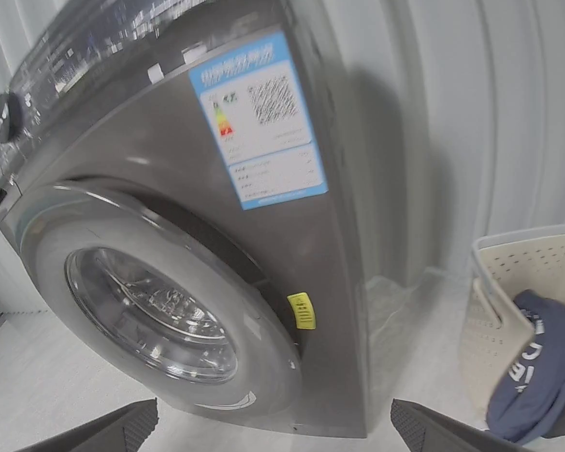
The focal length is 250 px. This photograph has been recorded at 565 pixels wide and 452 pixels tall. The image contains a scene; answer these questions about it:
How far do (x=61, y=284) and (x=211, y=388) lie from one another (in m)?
0.309

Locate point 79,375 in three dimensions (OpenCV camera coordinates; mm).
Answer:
(-1005, 690, 860)

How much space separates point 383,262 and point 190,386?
749mm

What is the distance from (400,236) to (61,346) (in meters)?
1.904

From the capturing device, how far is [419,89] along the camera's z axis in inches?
23.38

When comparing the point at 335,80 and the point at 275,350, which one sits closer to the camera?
the point at 275,350

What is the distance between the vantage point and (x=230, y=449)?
0.488 meters

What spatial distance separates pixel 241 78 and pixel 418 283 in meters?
0.909

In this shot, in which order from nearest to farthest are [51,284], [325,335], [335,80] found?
[325,335] < [51,284] < [335,80]

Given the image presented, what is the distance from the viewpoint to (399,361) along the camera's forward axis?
23.79 inches

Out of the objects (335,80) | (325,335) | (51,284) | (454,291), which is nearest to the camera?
(325,335)

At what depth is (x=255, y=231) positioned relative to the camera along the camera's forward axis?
210mm

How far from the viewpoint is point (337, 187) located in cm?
18.6

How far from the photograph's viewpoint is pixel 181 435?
1.785ft

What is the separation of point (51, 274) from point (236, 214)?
34.0 cm

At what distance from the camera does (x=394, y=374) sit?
0.574 m

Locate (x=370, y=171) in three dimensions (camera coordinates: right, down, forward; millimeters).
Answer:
(262, -167, 739)

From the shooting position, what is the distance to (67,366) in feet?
3.058

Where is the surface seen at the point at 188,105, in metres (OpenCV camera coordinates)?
(-0.064, -0.087, 0.167)

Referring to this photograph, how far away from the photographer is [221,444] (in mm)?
505

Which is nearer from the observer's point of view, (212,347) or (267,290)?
(267,290)

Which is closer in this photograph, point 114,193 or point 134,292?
point 114,193

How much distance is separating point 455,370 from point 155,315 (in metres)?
0.770
